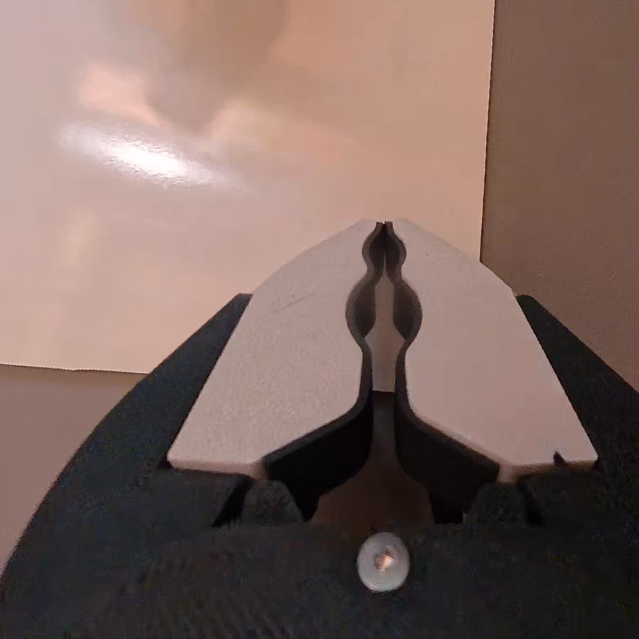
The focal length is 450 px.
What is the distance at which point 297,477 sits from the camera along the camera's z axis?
73 mm

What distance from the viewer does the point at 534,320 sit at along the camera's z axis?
3.36 inches

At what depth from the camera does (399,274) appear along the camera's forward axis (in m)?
0.101

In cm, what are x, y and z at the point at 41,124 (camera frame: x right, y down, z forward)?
(-8.9, -6.6, 15.5)

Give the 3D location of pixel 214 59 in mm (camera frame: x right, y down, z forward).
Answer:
(-34, -90, 149)

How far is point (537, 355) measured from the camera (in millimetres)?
78

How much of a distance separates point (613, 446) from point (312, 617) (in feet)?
0.155

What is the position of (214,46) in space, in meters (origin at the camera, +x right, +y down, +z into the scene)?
(-0.035, -0.094, 0.149)

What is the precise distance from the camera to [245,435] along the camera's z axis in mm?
73

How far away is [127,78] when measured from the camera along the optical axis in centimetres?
15.2

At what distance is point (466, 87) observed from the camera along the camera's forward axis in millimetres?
140

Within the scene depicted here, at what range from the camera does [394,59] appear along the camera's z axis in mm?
142

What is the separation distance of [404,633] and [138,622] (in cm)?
2.7

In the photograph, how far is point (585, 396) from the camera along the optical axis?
0.232ft
